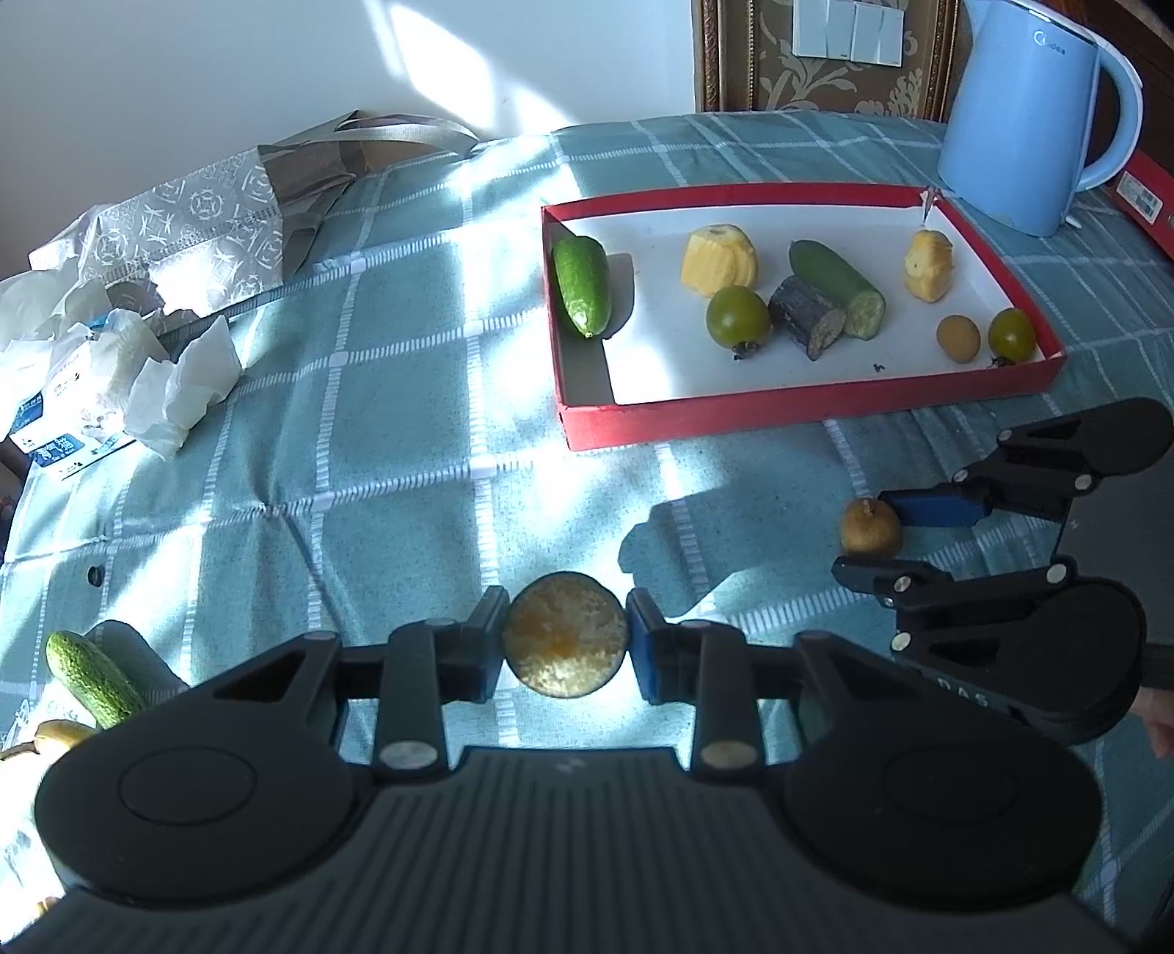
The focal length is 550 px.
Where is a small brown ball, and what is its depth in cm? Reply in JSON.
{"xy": [870, 528], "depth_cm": 20.5}
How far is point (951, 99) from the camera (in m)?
0.510
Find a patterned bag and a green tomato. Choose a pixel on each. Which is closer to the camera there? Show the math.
Patterned bag: pixel (213, 236), depth ~ 35.2 cm
Green tomato: pixel (735, 316), depth ~ 26.8 cm
Depths: 26.8 < 35.2
Closer: green tomato
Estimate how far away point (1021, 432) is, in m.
0.162
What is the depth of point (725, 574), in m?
0.226
